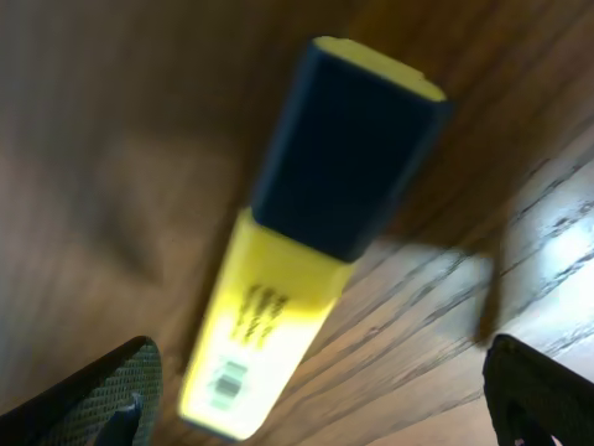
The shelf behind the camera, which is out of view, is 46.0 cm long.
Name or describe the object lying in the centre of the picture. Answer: a yellow and black marker-like stick
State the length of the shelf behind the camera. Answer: The shelf behind the camera is 46.0 cm long.
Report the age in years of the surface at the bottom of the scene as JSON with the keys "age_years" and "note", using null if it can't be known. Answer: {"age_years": null, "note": "The age can't be told from the photo."}
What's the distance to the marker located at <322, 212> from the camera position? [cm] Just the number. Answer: 7.0
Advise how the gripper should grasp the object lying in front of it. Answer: Pinch it gently across its narrow sides.
